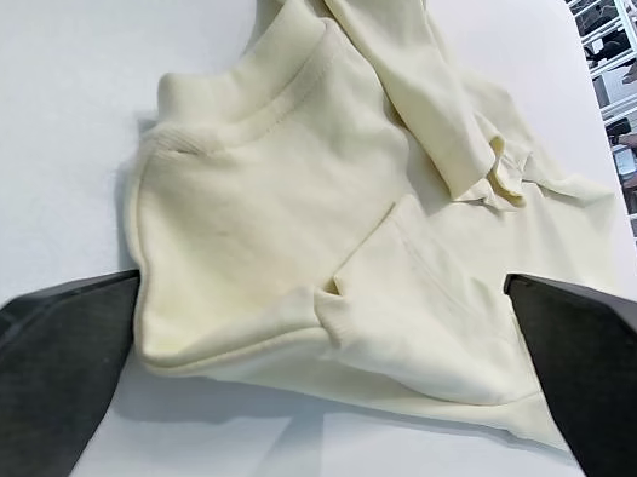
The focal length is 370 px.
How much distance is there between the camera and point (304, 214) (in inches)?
4.87

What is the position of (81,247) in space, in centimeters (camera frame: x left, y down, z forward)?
(5.4, 0.2, 8.7)

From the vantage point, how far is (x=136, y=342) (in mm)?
77

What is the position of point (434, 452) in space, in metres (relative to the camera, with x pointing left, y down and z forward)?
(-0.045, 0.083, 0.137)

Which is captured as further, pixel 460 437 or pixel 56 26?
pixel 460 437

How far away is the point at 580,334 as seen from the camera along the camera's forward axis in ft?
0.220

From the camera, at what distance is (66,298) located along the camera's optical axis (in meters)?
0.064

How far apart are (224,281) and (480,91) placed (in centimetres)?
23.3

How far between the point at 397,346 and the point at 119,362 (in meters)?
0.072

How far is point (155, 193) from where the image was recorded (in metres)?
0.097

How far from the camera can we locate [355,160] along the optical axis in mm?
148

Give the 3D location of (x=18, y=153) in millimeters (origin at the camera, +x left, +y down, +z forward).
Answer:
(67, -19, 86)

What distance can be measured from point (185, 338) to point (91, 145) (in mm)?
55

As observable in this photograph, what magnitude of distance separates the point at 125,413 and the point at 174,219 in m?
0.047

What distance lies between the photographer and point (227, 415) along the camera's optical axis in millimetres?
96

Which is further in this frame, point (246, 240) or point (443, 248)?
point (443, 248)

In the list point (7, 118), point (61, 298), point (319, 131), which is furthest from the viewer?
point (319, 131)

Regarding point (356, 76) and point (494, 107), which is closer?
point (356, 76)

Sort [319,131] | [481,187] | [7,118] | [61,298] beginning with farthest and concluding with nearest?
[481,187] → [319,131] → [7,118] → [61,298]

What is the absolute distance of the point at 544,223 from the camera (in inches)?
10.68

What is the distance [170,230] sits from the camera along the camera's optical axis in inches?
3.79

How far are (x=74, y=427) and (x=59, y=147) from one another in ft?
0.208

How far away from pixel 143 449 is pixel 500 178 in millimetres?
231
